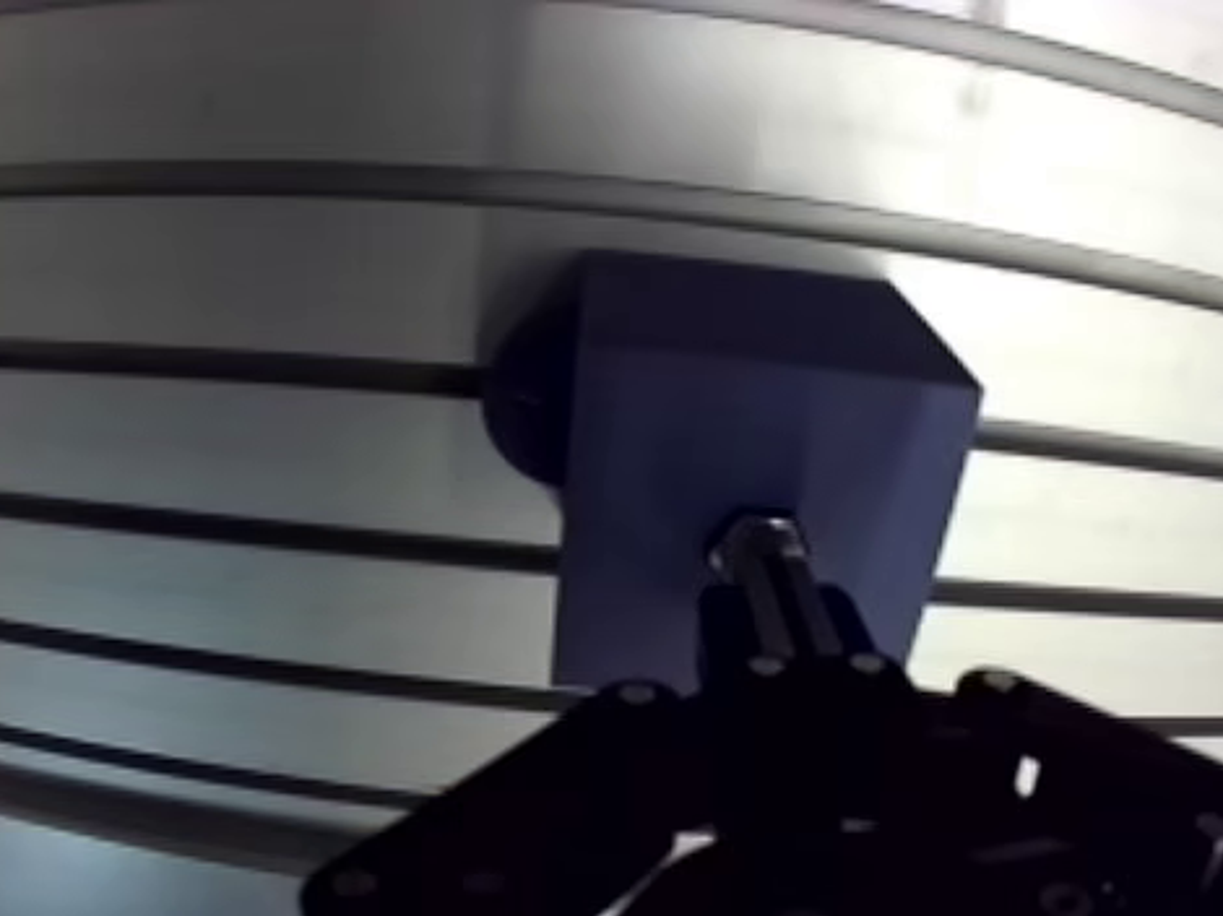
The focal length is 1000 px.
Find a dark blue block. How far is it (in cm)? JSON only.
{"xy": [779, 396], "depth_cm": 17.3}
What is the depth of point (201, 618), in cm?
28.6
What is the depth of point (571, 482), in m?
0.18
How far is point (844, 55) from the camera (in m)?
0.21
